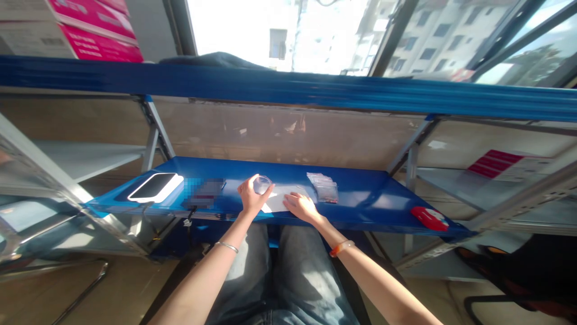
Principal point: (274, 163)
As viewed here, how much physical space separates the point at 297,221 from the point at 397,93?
18.09 inches

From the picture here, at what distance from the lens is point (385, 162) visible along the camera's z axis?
3.225 feet

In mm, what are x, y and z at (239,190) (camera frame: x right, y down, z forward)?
(-105, 106, 426)

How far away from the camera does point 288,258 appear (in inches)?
15.53

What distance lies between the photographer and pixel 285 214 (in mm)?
434

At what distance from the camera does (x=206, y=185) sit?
19.66 inches

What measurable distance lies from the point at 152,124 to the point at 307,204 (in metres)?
0.769

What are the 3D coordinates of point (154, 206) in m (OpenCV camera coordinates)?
(-0.366, 0.174, 0.437)

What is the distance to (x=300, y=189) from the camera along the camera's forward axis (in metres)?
0.538

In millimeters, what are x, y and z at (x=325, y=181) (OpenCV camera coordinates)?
(197, 93, 566)

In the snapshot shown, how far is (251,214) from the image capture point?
1.244ft

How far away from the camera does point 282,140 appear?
4.056 ft

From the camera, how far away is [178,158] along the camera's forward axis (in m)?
0.765

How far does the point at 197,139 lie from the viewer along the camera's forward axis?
1.311m
